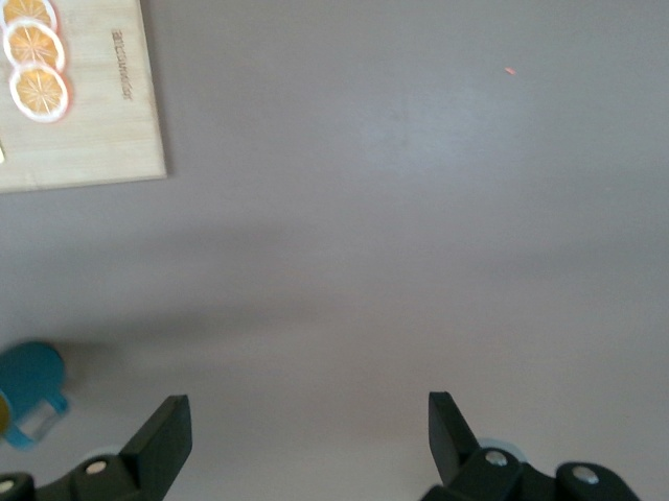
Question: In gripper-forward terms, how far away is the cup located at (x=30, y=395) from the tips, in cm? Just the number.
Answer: 26.5

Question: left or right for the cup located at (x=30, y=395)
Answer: left

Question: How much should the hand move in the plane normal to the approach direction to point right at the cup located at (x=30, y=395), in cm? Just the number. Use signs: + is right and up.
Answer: [-32.2, -12.8]

